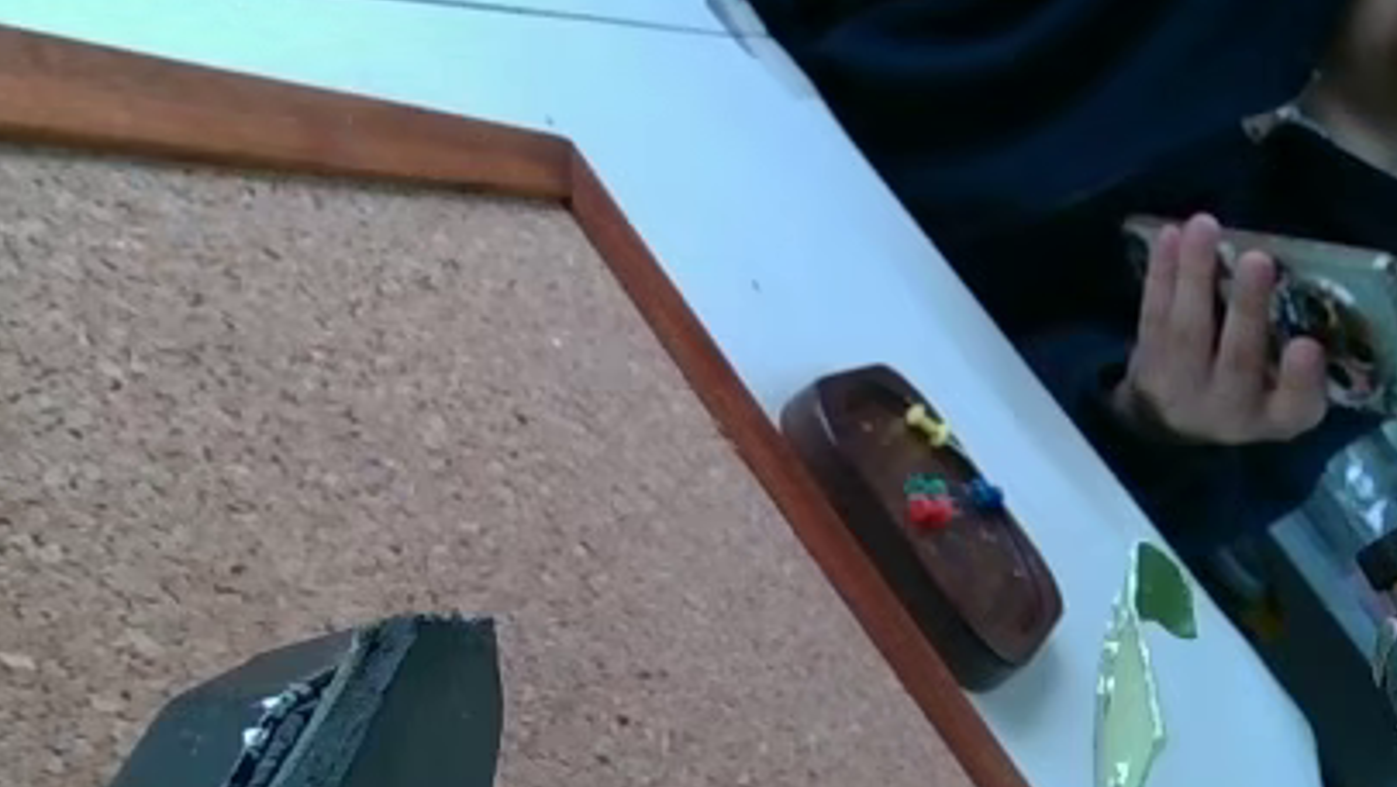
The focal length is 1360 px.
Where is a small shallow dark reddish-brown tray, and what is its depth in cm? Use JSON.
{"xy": [974, 581], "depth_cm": 34.2}
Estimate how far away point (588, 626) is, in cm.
20.2
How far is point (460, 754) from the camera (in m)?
0.098
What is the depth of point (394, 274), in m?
0.217
